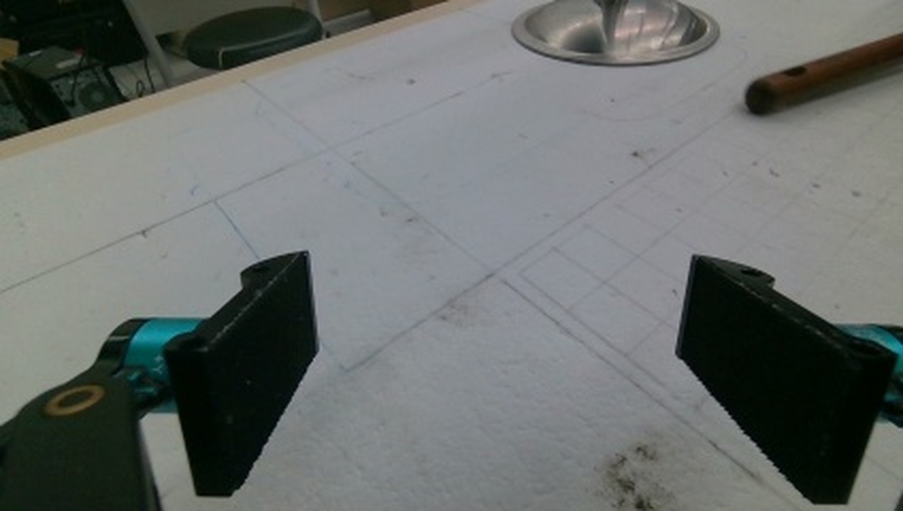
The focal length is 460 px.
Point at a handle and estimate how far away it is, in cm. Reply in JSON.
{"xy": [838, 71], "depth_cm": 24.3}
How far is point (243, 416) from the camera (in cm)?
7.2
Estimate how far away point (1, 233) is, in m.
0.216
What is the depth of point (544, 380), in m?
0.143
